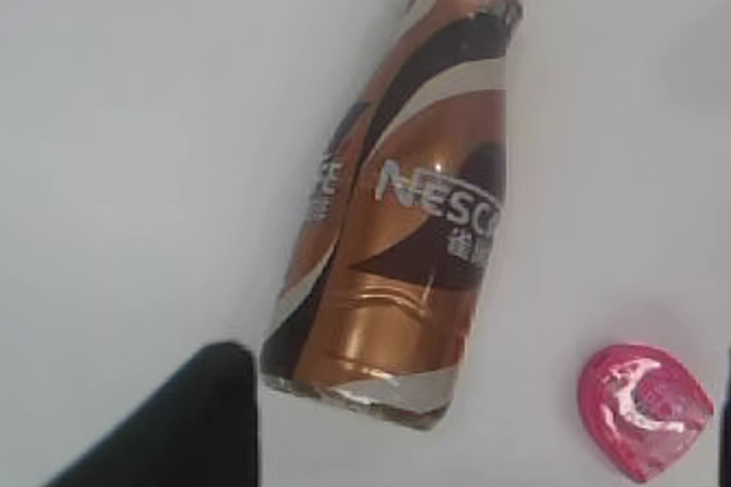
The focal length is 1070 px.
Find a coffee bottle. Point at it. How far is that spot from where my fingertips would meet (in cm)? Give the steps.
Where the fingertips would meet: pixel (493, 417), depth: about 12.0 cm
Coffee bottle: pixel (409, 226), depth: about 30.0 cm
Ahead = object depth - fingertip depth = 30.0 - 12.0 = 18.0 cm
Right of the fingertips: about -2.0 cm
Down from the fingertips: about -0.6 cm
Straight-line distance = sqrt(ahead^2 + right^2 + down^2) = sqrt(18.0^2 + (-2.0)^2 + (-0.6)^2) = 18.1 cm
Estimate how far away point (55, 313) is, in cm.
33.4
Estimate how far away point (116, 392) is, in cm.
33.3
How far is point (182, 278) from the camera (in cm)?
34.2
